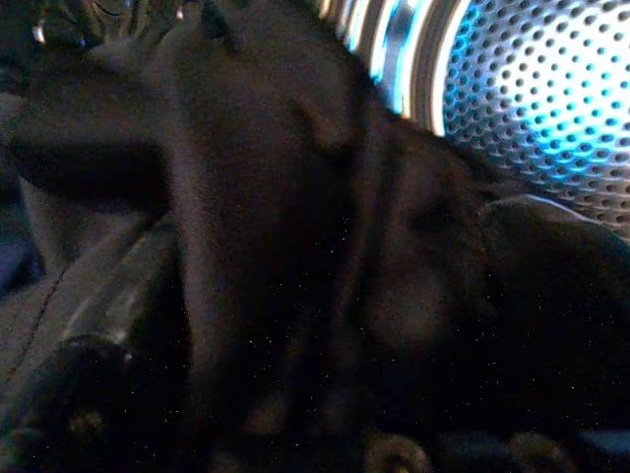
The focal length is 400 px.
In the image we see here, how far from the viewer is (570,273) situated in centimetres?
7.8

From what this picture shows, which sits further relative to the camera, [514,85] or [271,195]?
[514,85]

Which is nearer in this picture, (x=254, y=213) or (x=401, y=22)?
(x=254, y=213)

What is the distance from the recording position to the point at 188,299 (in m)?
0.07

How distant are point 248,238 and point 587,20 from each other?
1.323ft

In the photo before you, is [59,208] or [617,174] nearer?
[59,208]

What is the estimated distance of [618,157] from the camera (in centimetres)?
34.4

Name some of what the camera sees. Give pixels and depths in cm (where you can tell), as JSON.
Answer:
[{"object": "dark garment", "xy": [277, 226]}, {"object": "perforated drum wall", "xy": [542, 109], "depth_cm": 36.2}]

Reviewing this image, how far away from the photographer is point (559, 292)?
0.08 metres

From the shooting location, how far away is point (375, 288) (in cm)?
8.5

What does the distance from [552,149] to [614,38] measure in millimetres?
96

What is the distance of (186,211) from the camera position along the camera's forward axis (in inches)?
2.58

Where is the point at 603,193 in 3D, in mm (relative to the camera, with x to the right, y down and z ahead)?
(259, -34, 354)

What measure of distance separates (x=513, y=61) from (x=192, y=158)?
39.1 centimetres

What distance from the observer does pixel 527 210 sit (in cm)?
8.7

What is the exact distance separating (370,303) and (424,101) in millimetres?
377

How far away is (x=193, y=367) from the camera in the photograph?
0.07 metres

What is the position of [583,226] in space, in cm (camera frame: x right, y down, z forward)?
(5.5, -0.1, 8.0)
